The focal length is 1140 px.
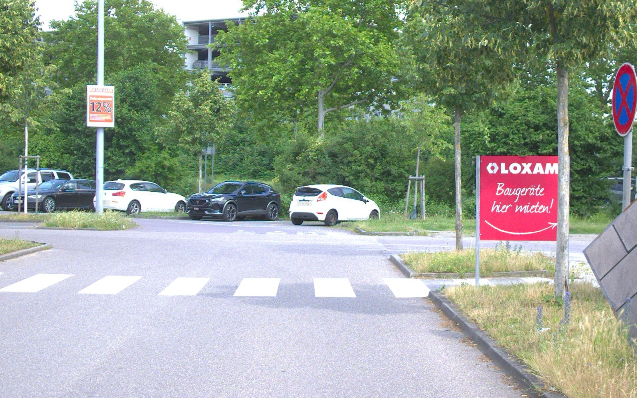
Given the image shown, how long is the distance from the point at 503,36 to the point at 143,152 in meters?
47.1

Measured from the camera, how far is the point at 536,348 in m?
9.08

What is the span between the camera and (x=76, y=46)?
66066mm

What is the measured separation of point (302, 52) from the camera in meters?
58.4

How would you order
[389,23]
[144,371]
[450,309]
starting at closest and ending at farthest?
[144,371] < [450,309] < [389,23]

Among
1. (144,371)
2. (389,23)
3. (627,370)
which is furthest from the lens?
(389,23)

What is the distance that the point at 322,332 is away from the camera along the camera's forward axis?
1098cm

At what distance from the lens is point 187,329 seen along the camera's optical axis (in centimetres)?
1104

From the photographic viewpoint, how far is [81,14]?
65.4m

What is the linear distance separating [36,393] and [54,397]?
17 cm

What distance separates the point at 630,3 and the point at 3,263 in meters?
10.6

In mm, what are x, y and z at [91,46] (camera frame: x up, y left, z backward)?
(8486, 12970, -65543)

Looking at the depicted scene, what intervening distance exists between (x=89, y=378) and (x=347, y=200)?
31.3 m

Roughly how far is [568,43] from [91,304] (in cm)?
602

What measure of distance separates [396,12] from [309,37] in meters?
5.92

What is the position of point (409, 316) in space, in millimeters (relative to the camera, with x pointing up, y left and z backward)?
(-1306, -1001, -12255)

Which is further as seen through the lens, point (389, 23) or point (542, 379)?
point (389, 23)

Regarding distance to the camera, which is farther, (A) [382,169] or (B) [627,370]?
(A) [382,169]

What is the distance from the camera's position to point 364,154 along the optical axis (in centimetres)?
4921

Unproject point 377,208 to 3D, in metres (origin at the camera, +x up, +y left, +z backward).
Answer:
(-0.49, -2.18, -40.94)

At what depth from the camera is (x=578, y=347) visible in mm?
8075

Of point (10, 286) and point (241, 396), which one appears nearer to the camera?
point (241, 396)

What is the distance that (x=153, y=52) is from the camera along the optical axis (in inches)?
2686
